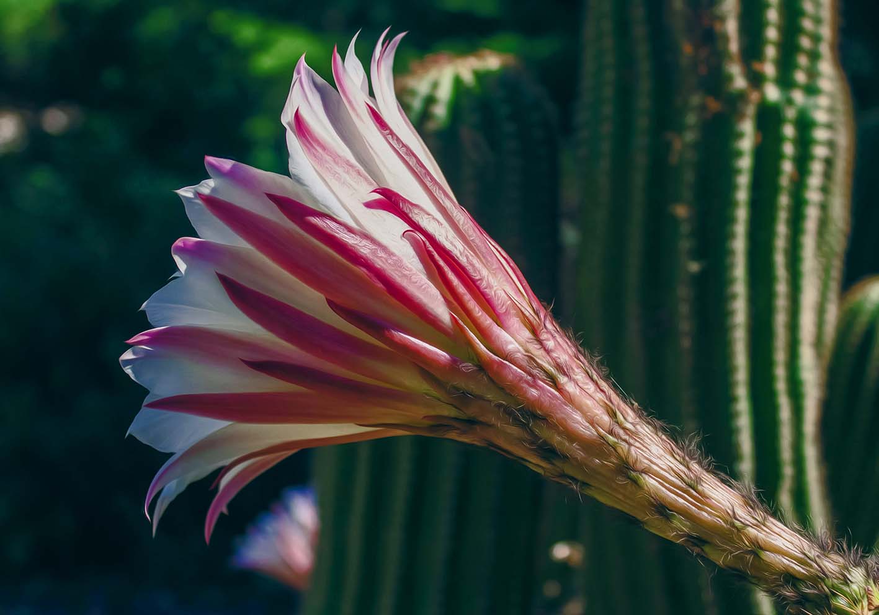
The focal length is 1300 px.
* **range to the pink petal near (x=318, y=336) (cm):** 32
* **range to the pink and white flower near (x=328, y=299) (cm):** 32
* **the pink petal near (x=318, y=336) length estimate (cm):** 5
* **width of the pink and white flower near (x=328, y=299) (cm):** 11
